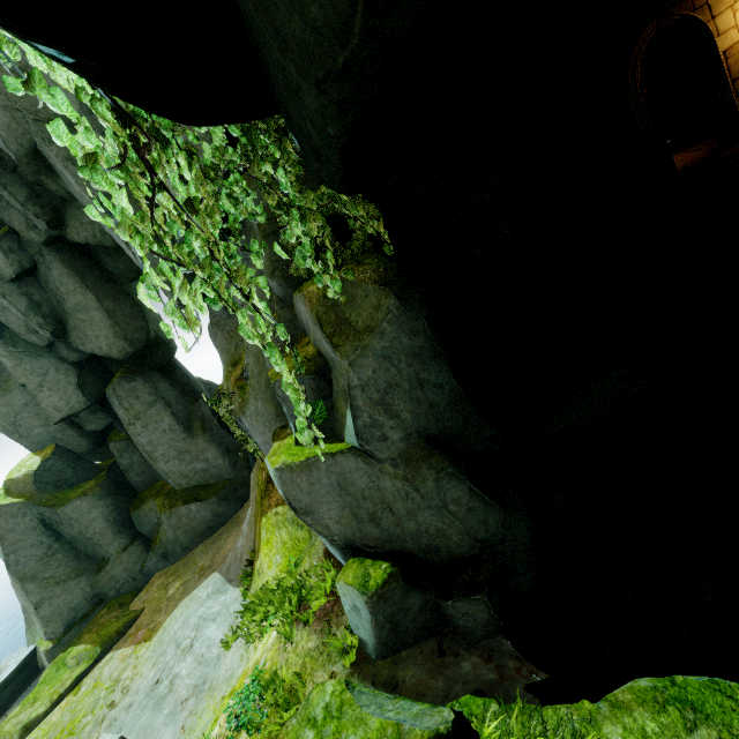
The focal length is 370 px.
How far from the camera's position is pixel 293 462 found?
5.30 meters

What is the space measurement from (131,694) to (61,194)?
1258cm

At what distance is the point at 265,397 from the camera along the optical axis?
8109 millimetres

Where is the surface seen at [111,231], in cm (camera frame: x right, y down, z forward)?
(-668, -357, 956)

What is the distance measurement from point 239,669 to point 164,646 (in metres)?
3.57

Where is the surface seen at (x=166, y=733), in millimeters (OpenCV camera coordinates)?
(-3867, 6952, 7051)

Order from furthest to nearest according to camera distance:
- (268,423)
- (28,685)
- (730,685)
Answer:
(28,685) → (268,423) → (730,685)

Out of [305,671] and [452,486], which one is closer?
[452,486]

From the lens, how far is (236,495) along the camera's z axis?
46.2ft

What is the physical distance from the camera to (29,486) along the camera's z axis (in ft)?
45.9

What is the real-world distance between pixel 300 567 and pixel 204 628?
4434mm

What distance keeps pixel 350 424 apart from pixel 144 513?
13.8m

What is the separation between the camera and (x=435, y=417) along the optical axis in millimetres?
4891

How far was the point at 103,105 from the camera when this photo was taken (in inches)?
90.2

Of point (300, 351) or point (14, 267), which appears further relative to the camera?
point (14, 267)

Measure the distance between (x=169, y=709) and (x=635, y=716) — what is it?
8639 mm

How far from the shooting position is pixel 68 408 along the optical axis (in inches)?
552

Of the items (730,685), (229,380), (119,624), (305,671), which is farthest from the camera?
(119,624)

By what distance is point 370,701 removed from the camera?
4.20 metres

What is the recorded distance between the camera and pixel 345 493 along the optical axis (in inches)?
205

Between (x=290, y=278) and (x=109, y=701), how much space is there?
36.1 ft

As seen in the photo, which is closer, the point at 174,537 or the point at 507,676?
the point at 507,676

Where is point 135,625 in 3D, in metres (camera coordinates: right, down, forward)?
(-7.12, 7.79, 11.25)
